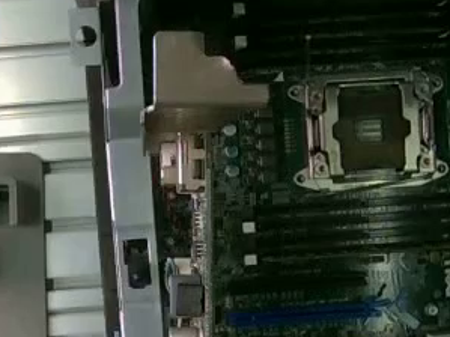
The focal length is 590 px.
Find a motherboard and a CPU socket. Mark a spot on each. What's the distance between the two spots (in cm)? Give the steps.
Motherboard: at (387, 229), depth ≈ 38.5 cm
CPU socket: at (367, 119), depth ≈ 38.0 cm
Offset across the image ≈ 7.2 cm
Depth offset = 38.5 - 38.0 = 0.5 cm
Total distance = sqrt(offset across the image^2 + depth offset^2) = sqrt(7.2^2 + 0.5^2) = 7.2 cm
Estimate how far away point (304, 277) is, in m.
0.39
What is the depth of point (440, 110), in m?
0.38
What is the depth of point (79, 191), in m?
0.40
